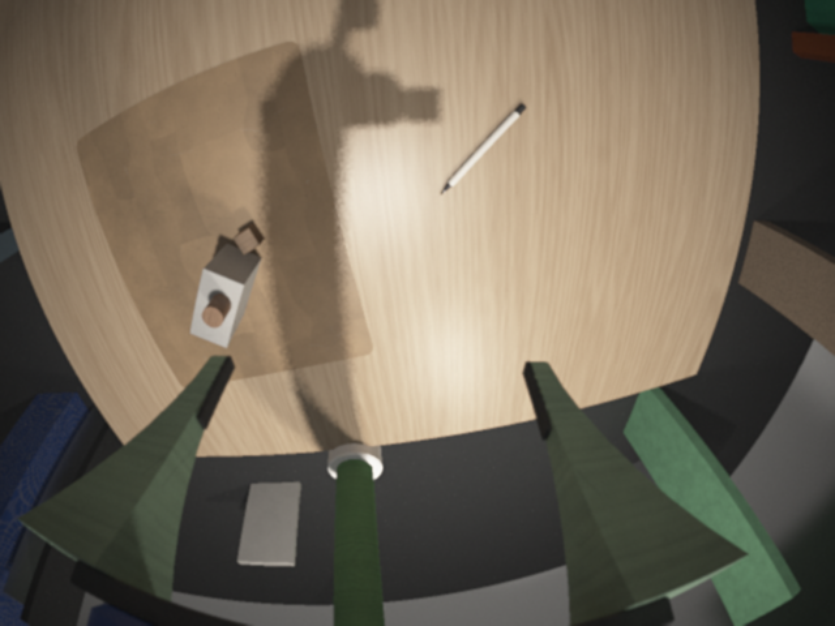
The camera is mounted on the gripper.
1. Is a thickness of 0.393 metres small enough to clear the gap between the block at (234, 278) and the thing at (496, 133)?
no
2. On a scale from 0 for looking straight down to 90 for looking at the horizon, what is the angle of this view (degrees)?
31°
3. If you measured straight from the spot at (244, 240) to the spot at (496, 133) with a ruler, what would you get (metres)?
0.285 metres
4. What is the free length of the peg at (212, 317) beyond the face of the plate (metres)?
0.028 metres
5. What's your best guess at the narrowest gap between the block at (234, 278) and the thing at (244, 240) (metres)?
0.005 metres
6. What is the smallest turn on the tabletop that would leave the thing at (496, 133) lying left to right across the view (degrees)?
49°
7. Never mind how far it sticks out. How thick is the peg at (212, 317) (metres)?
0.023 metres
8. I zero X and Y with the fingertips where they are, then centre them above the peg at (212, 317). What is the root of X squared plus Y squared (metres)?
0.179 metres
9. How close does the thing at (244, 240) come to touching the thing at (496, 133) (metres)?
0.197 metres
